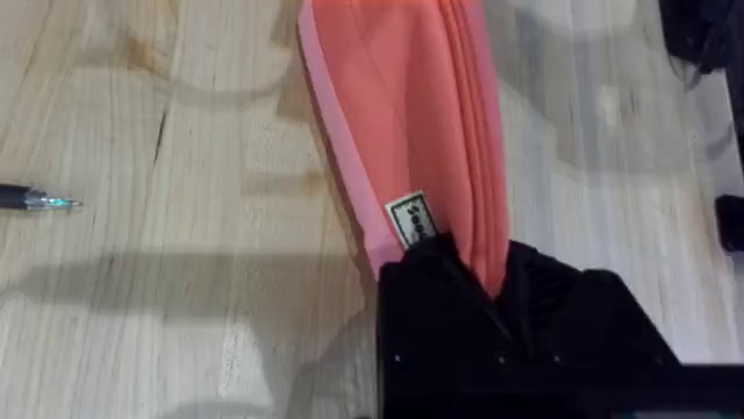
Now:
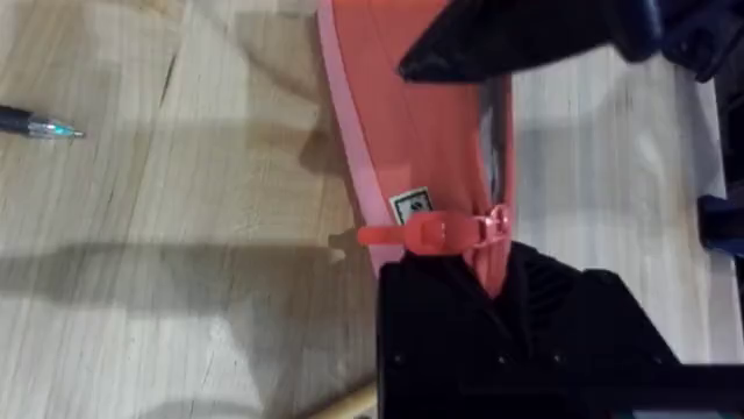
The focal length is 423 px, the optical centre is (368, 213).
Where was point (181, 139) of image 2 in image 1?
[177, 196]
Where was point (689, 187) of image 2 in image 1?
[706, 190]
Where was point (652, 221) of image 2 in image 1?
[668, 229]
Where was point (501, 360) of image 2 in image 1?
on the gripper
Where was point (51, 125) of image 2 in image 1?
[48, 198]
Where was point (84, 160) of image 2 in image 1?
[83, 228]
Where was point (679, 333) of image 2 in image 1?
[704, 344]
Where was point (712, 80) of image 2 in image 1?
[722, 72]
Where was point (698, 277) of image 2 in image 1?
[721, 283]
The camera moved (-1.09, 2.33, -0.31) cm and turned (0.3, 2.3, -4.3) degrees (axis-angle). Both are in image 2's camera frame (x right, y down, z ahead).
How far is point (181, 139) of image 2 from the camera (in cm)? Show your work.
Same point in image 1: (177, 196)
Lens distortion: small
Corrected for the turn = (177, 196) rotated by (-0.3, -2.3, 4.3) degrees = (158, 183)
Disparity in y = 183 − 139 = 44 px
Pixels from centre = 183 − 213 = -30 px
Depth = (focal length × move down − pixels from centre × move ahead) / disparity = (423 × 2.33 − (-30) × (-0.31)) / 44 = (985.59 − 9.3) / 44 = 976.29 / 44 = 22.2 cm
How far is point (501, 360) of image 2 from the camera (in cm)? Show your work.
Same point in image 1: it moves with the camera, so can't triangulate
Depth by eye ≈ 12.2 cm
